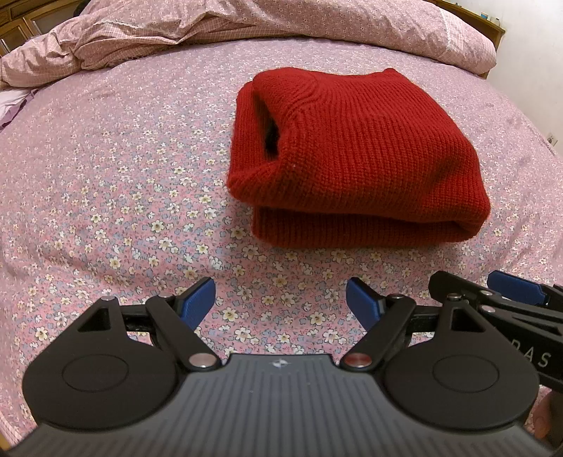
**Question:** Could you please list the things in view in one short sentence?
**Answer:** I can see a folded red knitted item, a pink floral sheet, a bunched pink cover and a black gripper with blue tips.

**Question:** I'd like to know which is nearer the camera: the folded red knitted sweater at (x=366, y=148) or the smooth pink floral cotton-like bedsheet at (x=116, y=183).
**Answer:** The folded red knitted sweater, by the look of it.

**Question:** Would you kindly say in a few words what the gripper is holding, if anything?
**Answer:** It isn't holding anything

**Question:** Does the point at (x=373, y=121) lie farther from the camera than the point at (x=108, y=98)?
**Answer:** No

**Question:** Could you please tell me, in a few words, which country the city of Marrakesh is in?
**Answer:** It is in Morocco

**Question:** From the camera's point of view, is the point at (x=296, y=138) or the point at (x=158, y=290) farther away?
**Answer:** The point at (x=158, y=290) sits farther back.

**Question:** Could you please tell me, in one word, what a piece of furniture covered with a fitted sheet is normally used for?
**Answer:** Sleeping

